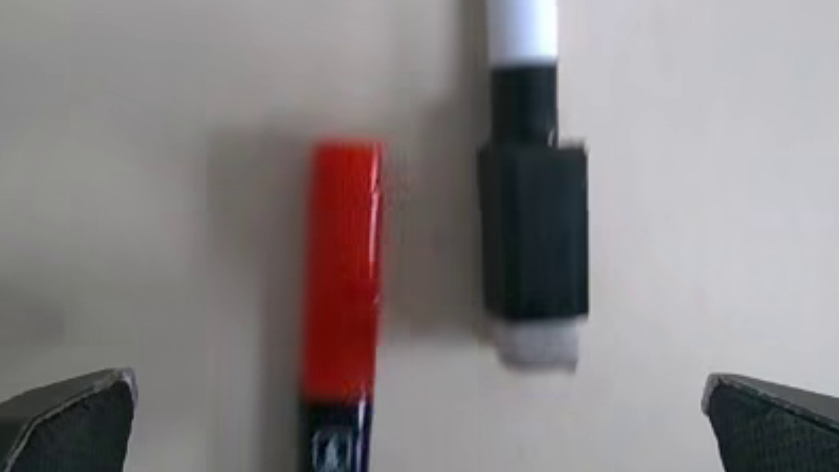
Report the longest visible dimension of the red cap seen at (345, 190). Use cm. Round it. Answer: 3 cm or so.
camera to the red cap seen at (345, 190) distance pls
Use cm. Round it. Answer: Roughly 11 cm.
